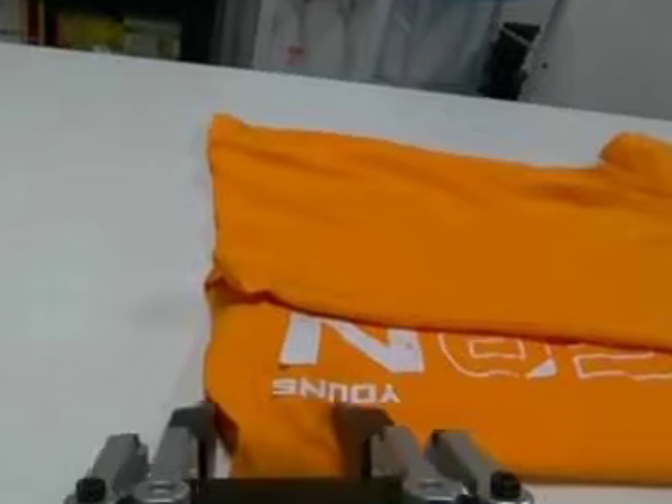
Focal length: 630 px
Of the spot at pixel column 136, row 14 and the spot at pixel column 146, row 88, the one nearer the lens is the spot at pixel column 146, row 88.
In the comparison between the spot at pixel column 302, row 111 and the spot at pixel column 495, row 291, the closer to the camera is the spot at pixel column 495, row 291.
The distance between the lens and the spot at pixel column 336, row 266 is 32.8 centimetres.
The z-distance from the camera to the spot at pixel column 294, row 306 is 28.8 centimetres.
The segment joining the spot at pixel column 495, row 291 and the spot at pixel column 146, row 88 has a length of 31.7 centimetres.
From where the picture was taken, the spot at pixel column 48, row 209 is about 31.9 centimetres away.
